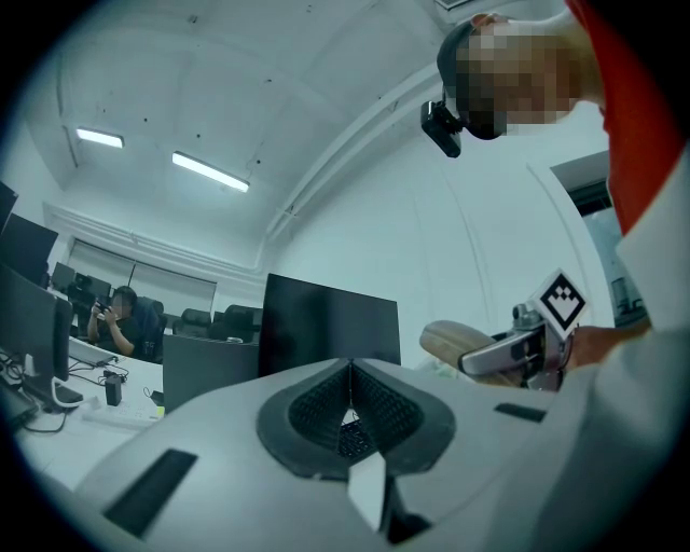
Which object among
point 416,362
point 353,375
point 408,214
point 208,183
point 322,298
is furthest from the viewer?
point 208,183

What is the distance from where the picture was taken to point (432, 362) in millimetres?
590

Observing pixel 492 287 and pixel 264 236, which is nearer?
pixel 492 287

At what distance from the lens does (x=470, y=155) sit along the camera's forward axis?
823 mm

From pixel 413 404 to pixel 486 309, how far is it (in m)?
0.895

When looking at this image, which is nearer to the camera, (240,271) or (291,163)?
(291,163)

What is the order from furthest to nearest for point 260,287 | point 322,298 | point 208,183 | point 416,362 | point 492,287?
point 260,287
point 208,183
point 416,362
point 492,287
point 322,298

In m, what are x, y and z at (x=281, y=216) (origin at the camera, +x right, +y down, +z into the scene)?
(-1.070, -0.991, 2.518)

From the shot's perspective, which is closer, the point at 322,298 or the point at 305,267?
the point at 322,298

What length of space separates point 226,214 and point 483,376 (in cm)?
386.6

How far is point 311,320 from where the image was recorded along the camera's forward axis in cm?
48.5

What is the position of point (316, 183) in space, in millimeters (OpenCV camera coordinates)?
(-380, -1177, 1904)

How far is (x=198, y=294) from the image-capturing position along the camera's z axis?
255.2 centimetres

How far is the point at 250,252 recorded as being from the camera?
2863mm

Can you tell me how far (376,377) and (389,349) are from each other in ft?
2.227

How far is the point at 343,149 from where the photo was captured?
1522mm

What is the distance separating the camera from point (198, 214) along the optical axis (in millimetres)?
2365

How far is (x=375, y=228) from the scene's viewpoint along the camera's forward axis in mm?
1365

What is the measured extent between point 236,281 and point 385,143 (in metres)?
3.463

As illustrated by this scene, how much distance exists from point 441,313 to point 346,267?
0.925m

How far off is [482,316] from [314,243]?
1.984 m

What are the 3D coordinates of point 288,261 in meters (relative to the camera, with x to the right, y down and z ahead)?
(-1.006, -0.245, 2.736)

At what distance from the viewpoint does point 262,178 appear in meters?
2.352
